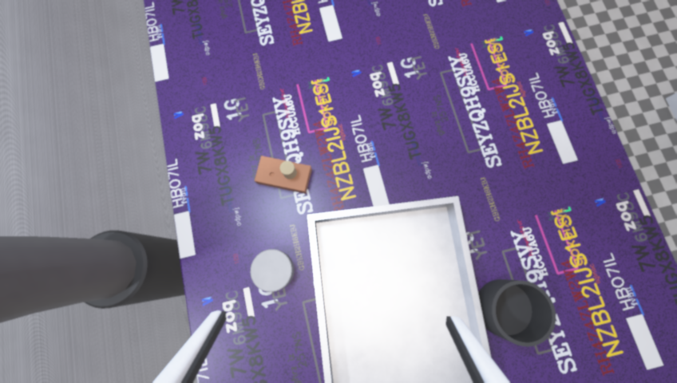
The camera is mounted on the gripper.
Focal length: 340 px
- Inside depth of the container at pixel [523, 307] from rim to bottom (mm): 39
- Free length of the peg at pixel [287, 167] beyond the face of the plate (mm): 23
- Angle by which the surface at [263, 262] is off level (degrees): 0
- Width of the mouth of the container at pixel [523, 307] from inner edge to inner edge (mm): 57
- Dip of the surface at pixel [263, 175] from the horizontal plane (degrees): 0
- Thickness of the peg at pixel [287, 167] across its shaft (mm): 17
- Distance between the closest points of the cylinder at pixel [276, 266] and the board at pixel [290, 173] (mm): 75
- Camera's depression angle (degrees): 78
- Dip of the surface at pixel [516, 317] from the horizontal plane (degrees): 0
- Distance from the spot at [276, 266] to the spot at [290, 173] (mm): 108
